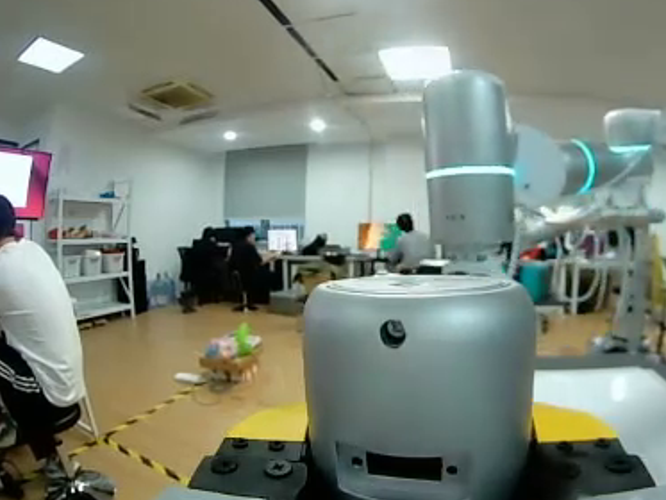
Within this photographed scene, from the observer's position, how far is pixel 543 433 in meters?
0.073

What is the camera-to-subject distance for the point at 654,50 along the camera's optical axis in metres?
1.899

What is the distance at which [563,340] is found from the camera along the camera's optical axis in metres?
3.069

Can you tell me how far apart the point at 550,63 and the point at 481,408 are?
358.8 cm

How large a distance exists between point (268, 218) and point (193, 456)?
4405 mm

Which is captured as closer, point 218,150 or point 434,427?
point 434,427

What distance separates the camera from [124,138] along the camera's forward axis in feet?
14.658

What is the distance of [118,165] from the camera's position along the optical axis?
444.6 cm

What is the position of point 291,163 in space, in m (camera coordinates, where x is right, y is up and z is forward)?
(-0.652, 1.287, 5.613)

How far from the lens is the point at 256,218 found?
19.067 feet

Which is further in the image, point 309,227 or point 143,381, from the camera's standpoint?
point 309,227

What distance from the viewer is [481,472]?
0.206 ft

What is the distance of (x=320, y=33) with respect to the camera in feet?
8.720

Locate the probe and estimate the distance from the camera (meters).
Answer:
(420, 411), 0.065 meters

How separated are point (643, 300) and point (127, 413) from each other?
10.689 ft

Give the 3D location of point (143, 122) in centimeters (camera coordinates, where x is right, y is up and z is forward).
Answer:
(-268.5, 166.0, 451.7)

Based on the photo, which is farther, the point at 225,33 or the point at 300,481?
the point at 225,33

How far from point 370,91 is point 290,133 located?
163.3 centimetres
